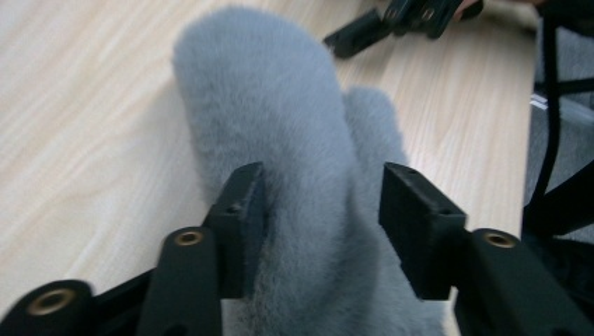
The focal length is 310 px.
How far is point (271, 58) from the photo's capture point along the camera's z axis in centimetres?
13.4

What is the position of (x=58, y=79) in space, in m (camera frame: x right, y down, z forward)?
(-0.147, -0.055, 0.185)

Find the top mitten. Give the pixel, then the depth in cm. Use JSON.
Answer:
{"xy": [280, 140], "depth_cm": 11.2}

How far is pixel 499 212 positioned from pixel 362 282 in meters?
0.151

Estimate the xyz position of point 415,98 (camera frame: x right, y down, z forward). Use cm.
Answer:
(8.8, -5.2, 22.5)

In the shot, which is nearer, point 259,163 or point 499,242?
point 499,242

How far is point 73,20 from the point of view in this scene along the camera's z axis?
0.203 metres

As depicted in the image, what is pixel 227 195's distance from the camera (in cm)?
8.1

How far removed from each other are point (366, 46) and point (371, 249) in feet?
0.520

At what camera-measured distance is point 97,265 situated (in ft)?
0.494

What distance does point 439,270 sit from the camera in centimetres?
7.4

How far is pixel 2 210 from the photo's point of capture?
0.153 meters

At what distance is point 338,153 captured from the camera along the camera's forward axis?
0.399ft

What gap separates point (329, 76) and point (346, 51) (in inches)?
2.97

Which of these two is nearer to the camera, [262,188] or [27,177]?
[262,188]

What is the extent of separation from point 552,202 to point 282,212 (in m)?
0.422

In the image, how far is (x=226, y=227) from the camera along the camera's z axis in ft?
0.233

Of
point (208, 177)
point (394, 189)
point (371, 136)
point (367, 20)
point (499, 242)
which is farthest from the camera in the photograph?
point (367, 20)
